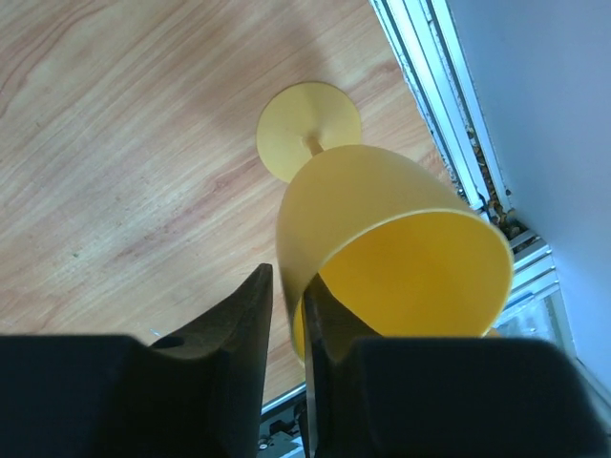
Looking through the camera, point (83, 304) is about 0.304 metres away.
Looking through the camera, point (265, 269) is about 0.142 metres away.
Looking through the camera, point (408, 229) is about 0.185 metres away.
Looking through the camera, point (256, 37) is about 0.219 metres away.
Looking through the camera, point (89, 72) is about 0.212 metres away.
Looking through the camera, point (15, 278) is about 0.277 metres away.
